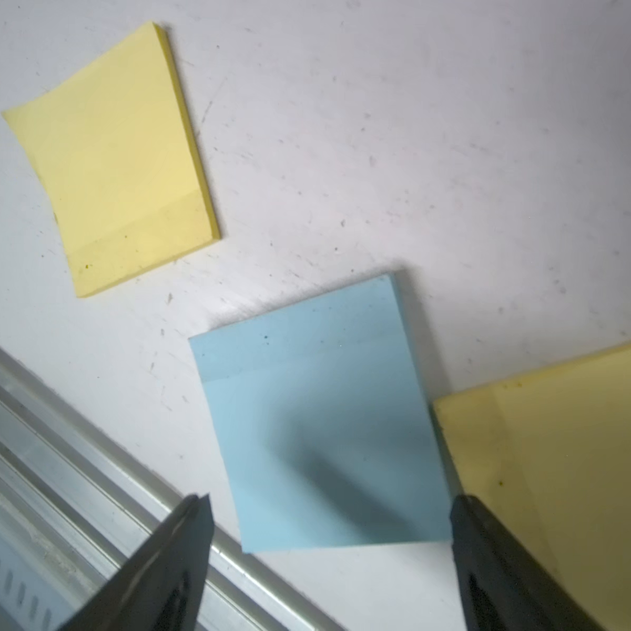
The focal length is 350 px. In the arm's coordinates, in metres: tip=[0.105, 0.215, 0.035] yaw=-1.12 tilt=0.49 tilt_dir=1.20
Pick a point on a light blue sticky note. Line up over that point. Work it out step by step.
Light blue sticky note: at (318, 416)
Where the gripper would land: (347, 472)
Offset right in the picture: about -0.010 m
Offset up in the picture: about 0.016 m
Picture right, in the arm's axes = (cos(yaw), sin(yaw)) = (cos(-1.12), sin(-1.12)) = (0.436, -0.900)
Picture up, in the arm's axes = (-sin(yaw), cos(yaw)) = (0.900, 0.436)
Move = offset right * picture right + offset up * picture up = -0.010 * (0.436, -0.900) + 0.016 * (0.900, 0.436) = (0.010, 0.016) m
Target = tip + move = (0.105, 0.215) + (0.010, 0.016) = (0.115, 0.231) m
Length of the move = sqrt(0.010^2 + 0.016^2) = 0.019 m
Lined up to begin with (within 0.02 m)? 0.019 < 0.02, so yes
